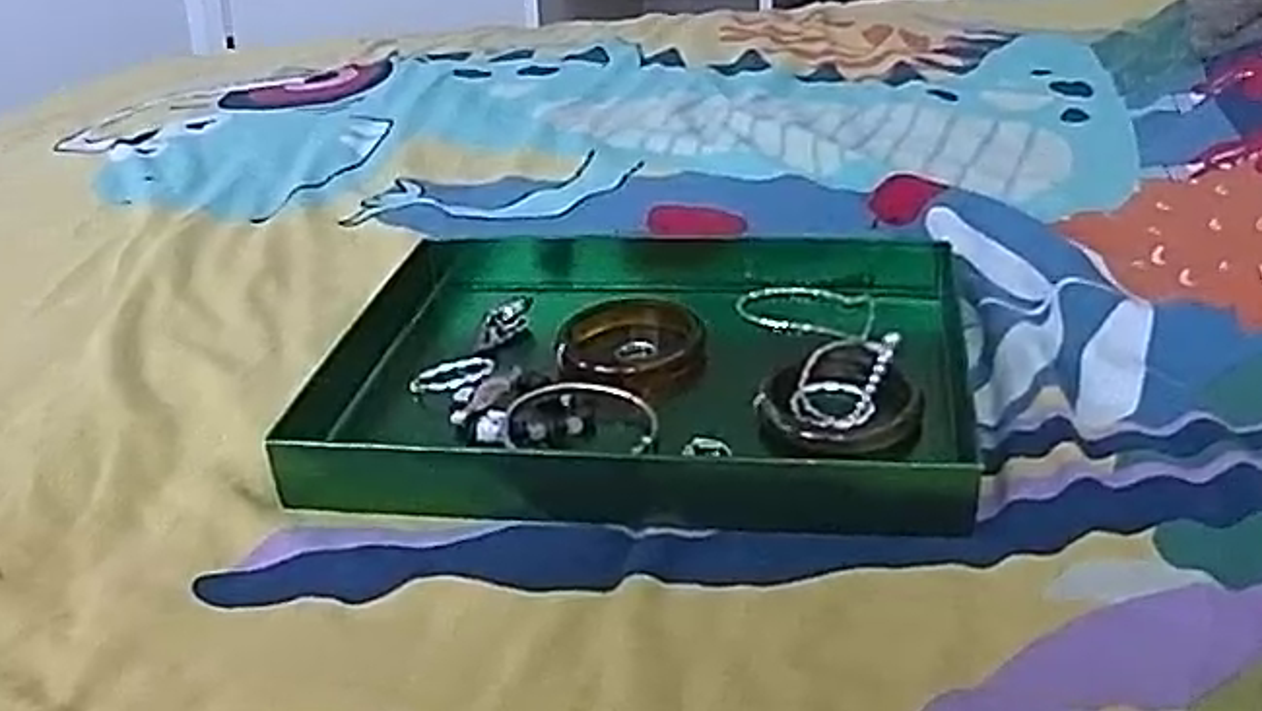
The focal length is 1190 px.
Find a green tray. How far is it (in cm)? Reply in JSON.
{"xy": [874, 494], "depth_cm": 46.6}
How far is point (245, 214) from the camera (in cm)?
80.4
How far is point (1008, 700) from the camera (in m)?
0.381
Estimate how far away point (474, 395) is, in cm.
55.4
